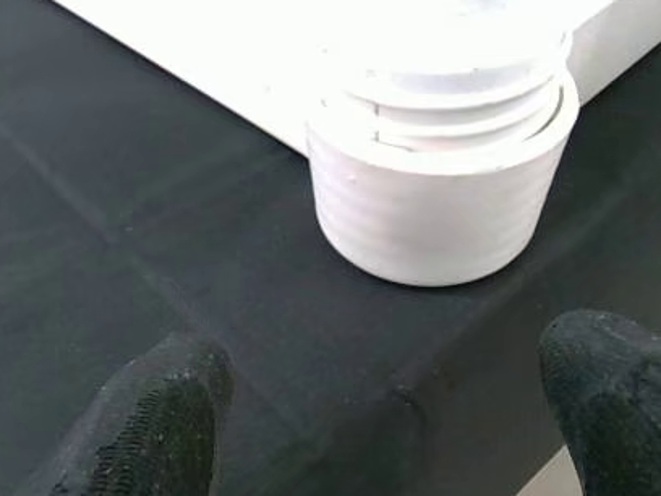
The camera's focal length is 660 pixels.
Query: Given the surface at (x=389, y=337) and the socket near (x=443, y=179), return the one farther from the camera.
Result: The surface at (x=389, y=337).
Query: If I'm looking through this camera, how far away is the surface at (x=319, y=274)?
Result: 17.8 cm.
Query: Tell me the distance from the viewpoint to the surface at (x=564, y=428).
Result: 9.1 cm.
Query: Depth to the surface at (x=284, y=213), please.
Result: 19.4 cm.
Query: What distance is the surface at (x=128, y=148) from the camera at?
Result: 21.5 cm.
